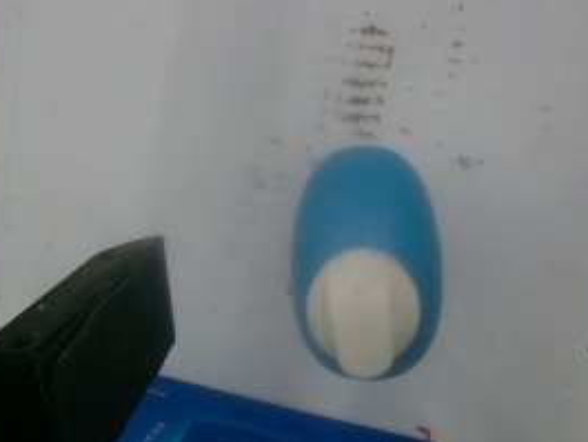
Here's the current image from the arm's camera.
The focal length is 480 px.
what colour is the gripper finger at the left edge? black
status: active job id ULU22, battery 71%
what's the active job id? ULU22
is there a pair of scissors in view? no, no scissors here
how far is the surface at 338,29 from the spot at 369,263 in real life
Measure in inches. Round it. Tell me briefly. Straight line: 9 in.
Find the depth of the surface at 471,352. Measure in inches. Round it. Tell me briefly. Roughly 12 in from the viewpoint.
Say how much deeper the surface at 580,354 sits than the spot at 369,263. Measure in inches. Round it. Tell me briefly. Close to 6 in.
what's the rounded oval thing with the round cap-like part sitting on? it's on a pale surface with some dark smudges.
